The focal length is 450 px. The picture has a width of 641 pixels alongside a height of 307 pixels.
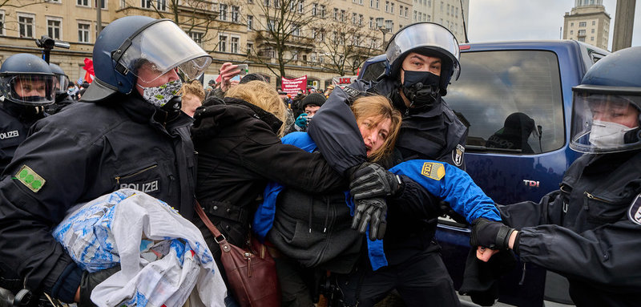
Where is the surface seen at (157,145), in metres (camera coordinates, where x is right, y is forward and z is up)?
(-0.72, 1.98, 0.04)

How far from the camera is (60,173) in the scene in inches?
64.5

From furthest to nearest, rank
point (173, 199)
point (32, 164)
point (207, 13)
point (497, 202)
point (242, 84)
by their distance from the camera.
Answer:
point (207, 13) > point (497, 202) > point (242, 84) > point (173, 199) > point (32, 164)

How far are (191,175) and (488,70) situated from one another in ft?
7.95

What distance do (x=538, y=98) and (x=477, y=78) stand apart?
50 cm

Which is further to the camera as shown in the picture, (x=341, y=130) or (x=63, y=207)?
(x=341, y=130)

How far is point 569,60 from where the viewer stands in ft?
10.1

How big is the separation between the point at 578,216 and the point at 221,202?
1593 millimetres

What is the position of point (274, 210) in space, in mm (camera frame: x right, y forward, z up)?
(-221, 2146, -273)

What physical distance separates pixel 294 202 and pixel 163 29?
3.24 ft

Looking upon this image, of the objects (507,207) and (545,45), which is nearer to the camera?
(507,207)

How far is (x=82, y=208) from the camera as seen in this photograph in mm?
1681

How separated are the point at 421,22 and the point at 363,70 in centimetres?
239

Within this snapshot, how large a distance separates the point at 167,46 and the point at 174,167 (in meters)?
0.54

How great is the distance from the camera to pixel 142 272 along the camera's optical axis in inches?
59.0

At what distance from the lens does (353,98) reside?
2.35 metres

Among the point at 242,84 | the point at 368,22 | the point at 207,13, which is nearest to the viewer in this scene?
the point at 242,84

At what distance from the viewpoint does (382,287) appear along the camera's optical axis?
7.45ft

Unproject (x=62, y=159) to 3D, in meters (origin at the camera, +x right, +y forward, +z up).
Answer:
(-0.95, 1.65, -0.02)

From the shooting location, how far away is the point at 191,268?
1.61 metres

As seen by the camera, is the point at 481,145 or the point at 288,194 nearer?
the point at 288,194

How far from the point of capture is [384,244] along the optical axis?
2289mm

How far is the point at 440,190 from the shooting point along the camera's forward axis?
2195 millimetres
